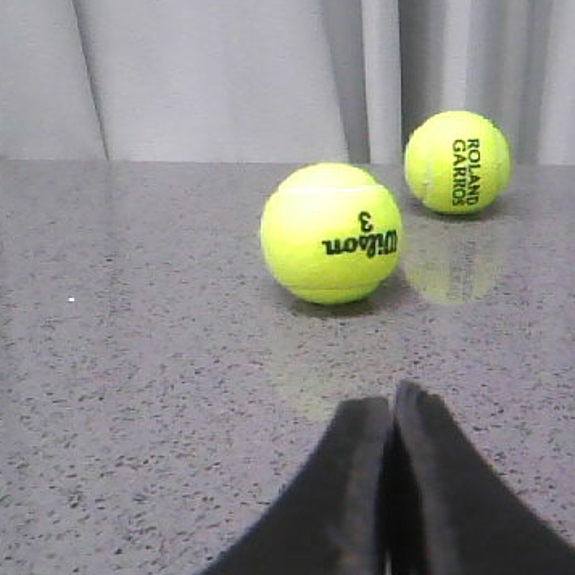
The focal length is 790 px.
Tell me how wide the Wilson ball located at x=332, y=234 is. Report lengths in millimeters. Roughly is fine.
64

